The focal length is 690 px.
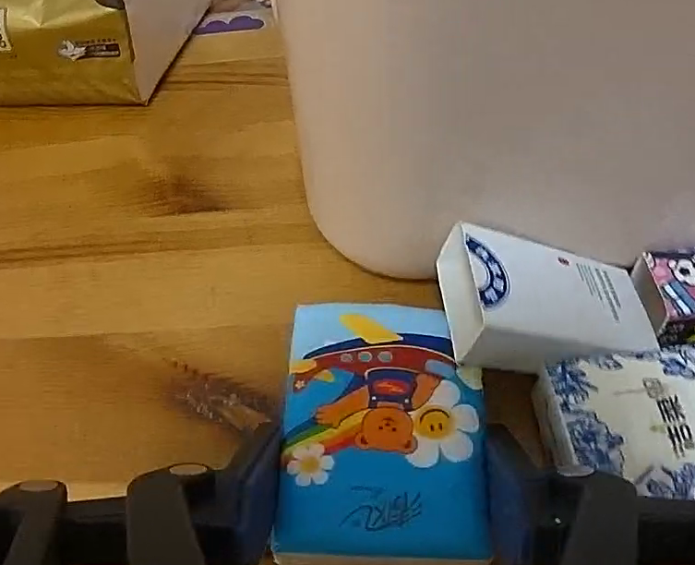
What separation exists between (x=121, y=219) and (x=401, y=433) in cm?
13.3

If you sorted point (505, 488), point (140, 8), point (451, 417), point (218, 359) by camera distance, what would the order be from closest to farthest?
point (505, 488), point (451, 417), point (218, 359), point (140, 8)

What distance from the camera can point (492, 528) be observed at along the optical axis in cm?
12.6

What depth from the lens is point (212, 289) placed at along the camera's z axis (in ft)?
0.672

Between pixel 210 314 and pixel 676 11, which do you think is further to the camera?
pixel 210 314

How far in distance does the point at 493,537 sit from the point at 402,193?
8.3 cm

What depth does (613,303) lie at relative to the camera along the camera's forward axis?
17.1 cm

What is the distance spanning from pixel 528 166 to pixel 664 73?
3.9 centimetres

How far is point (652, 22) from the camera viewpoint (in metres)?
0.120

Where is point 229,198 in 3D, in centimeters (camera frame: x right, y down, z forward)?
(-4.0, -2.8, 23.0)

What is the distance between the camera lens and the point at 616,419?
147mm

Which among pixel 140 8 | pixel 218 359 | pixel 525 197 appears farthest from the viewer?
pixel 140 8

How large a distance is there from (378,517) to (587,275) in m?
0.087

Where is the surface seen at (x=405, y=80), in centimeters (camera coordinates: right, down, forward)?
(1.2, -4.2, 13.8)

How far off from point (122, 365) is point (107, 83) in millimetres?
128

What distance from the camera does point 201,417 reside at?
0.177 m

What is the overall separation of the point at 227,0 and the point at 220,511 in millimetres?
288

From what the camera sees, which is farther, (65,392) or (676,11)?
(65,392)

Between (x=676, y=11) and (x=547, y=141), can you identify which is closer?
(x=676, y=11)

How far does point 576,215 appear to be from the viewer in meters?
0.169

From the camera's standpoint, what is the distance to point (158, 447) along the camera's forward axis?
171mm

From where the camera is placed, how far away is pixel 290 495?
13.5 centimetres

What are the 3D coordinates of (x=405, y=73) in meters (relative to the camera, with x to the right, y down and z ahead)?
(0.012, -0.043, 0.136)
